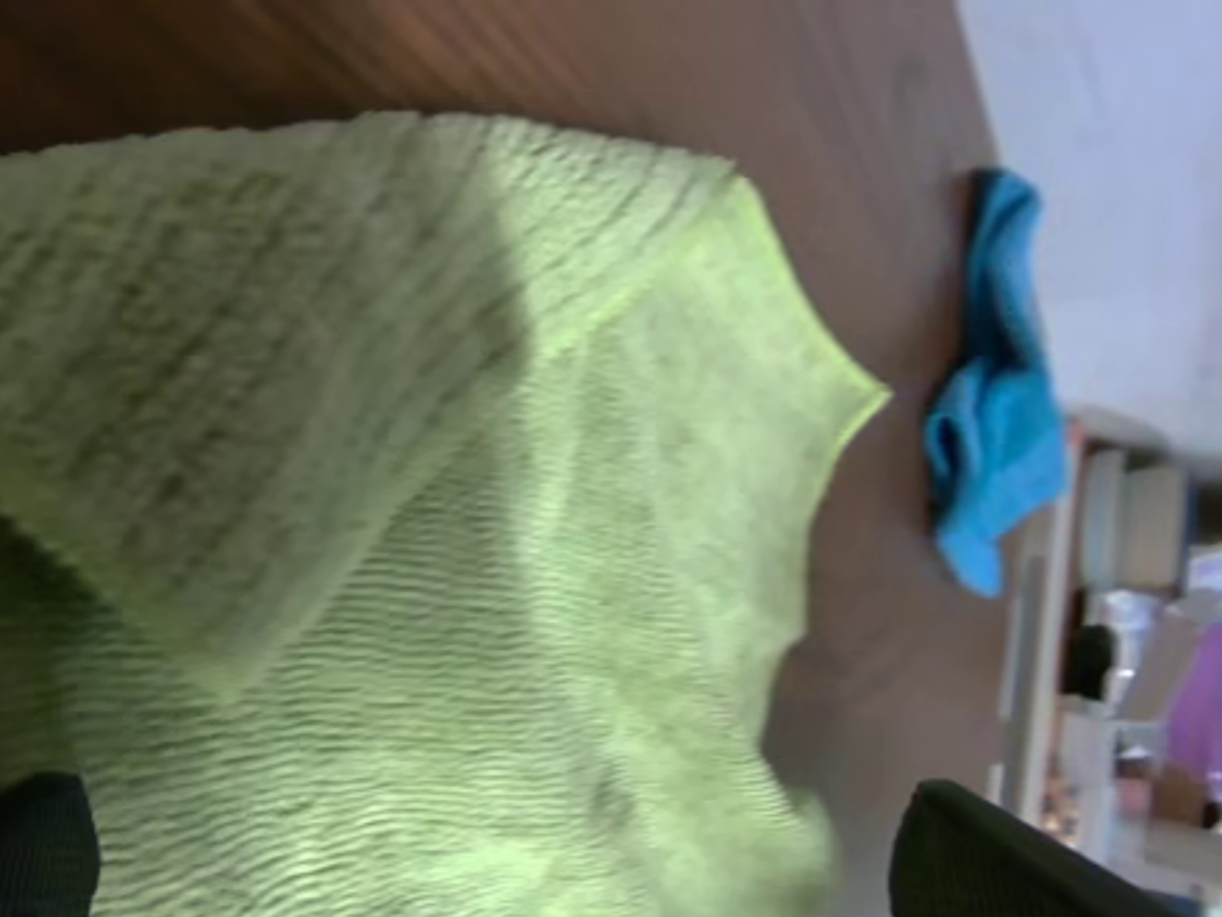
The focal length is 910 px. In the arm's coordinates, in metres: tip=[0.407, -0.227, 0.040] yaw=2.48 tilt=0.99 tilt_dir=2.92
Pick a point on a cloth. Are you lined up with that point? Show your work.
Cloth: at (229, 471)
Where the gripper would land if lowered straight down: (207, 730)
Gap right in the picture ≈ -0.011 m, after correcting for the viewing angle (in raw pixels, the point is right of the landing spot)
Gap up in the picture ≈ 0.037 m
Picture right, in the arm's axes = (cos(yaw), sin(yaw)) = (cos(2.48), sin(2.48)) = (-0.789, 0.614)
Picture up, in the arm's axes = (-sin(yaw), cos(yaw)) = (-0.614, -0.789)
Move = gap right × picture right + gap up × picture up = -0.011 × (-0.789, 0.614) + 0.037 × (-0.614, -0.789) = (-0.014, -0.036) m
Target = tip + move = (0.407, -0.227) + (-0.014, -0.036) = (0.393, -0.263) m
Length of the move = √((-0.014)² + (-0.036)²) = 0.039 m
Lined up (within 0.02 m)? 0.039 ≥ 0.02, so no
